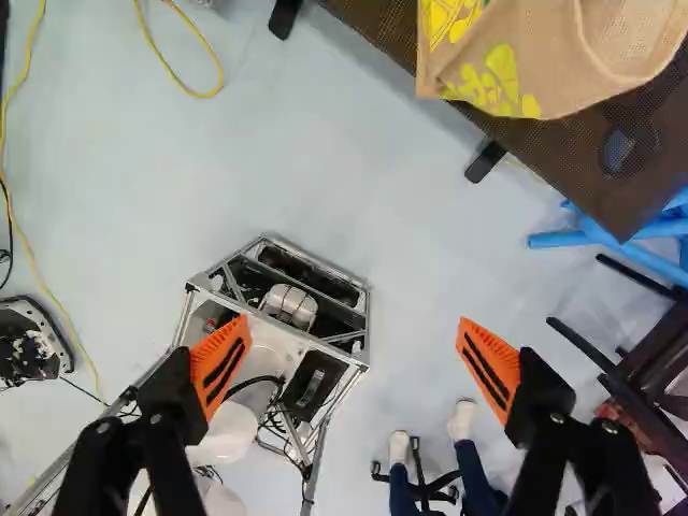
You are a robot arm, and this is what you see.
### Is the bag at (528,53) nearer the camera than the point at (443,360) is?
Yes

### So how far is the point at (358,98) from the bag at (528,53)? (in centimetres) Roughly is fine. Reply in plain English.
Measured point to point, the point at (358,98) and the bag at (528,53) are 92 centimetres apart.

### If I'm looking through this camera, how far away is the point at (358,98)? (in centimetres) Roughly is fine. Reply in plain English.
Along the camera's viewing axis, the point at (358,98) is 96 centimetres out.

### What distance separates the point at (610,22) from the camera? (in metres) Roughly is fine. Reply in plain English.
From where the picture was taken, the point at (610,22) is about 0.16 metres away.

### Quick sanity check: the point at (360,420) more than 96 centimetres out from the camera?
Yes

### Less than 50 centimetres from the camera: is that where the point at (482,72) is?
Yes

